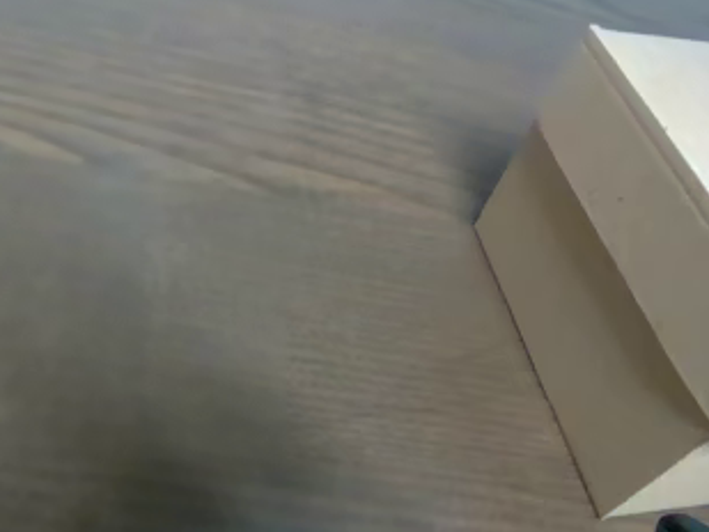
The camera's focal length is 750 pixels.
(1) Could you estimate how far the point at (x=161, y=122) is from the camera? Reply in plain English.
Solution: Estimated at 318 millimeters.
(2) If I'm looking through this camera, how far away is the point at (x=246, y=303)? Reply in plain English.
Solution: It's 267 millimeters away.
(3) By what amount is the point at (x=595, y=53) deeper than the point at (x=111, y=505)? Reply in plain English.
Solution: About 45 millimeters.
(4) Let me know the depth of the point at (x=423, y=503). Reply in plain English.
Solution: 236 millimeters or so.
